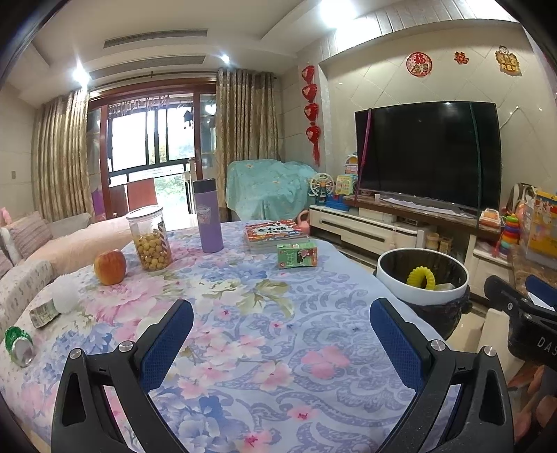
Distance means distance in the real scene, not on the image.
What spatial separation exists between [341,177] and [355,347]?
5.957 feet

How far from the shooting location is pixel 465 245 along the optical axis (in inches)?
39.34

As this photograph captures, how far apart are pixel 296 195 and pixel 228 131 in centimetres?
125.3

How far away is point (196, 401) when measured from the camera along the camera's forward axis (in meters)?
0.163

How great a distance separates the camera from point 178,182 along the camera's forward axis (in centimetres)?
343.0

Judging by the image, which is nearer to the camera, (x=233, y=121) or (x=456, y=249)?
(x=456, y=249)

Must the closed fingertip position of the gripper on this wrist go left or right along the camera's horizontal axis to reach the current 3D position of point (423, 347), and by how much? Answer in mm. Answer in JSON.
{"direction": "right", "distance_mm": 54}

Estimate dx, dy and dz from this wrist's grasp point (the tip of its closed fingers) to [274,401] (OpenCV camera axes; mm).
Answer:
(-7, 127, 39)

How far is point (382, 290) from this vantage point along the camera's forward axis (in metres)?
0.324

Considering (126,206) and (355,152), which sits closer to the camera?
(355,152)

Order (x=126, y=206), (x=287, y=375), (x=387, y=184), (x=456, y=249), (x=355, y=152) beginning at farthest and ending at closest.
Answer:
(x=126, y=206)
(x=355, y=152)
(x=387, y=184)
(x=456, y=249)
(x=287, y=375)

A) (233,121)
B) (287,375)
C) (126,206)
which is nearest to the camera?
(287,375)

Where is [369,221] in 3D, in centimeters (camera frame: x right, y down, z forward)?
(63.0, -12.1, 145.4)

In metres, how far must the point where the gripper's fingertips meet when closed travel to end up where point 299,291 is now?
0.227

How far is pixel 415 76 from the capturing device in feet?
3.449

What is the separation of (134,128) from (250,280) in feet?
13.204

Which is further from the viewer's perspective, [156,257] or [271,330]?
[156,257]

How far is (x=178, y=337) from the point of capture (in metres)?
0.086

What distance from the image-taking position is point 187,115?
2506mm

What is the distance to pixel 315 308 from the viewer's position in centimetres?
30.4

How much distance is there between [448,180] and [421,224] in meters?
0.356

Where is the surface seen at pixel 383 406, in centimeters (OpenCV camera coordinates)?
(9.9, 16.4, 14.4)

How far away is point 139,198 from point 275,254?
3660 millimetres

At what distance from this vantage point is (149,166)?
10.305ft

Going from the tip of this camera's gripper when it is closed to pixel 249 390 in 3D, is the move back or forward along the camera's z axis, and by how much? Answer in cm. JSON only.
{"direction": "forward", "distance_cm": 5.2}

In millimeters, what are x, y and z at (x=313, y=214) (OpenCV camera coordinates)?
(299, -224, 2004)

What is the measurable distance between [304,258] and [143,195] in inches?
147.59
